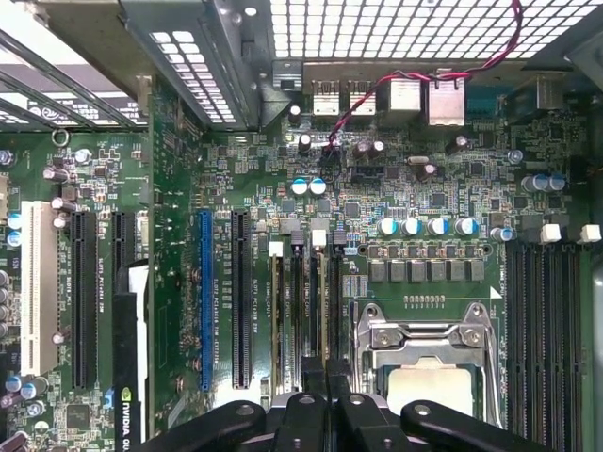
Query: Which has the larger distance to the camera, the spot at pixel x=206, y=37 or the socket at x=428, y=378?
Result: the socket at x=428, y=378
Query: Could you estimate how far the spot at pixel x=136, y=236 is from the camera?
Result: 7.7 inches
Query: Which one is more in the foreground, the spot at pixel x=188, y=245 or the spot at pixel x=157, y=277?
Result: the spot at pixel x=157, y=277
